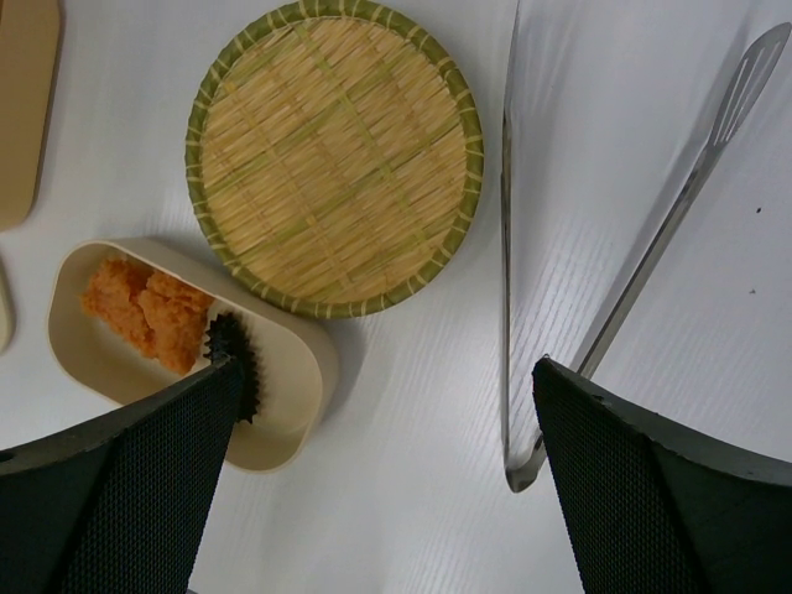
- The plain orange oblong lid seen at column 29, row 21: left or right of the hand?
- Left.
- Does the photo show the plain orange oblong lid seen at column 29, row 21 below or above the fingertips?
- Above.
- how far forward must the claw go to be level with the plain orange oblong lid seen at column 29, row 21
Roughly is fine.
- Approximately 24 cm.
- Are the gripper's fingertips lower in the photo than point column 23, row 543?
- No.
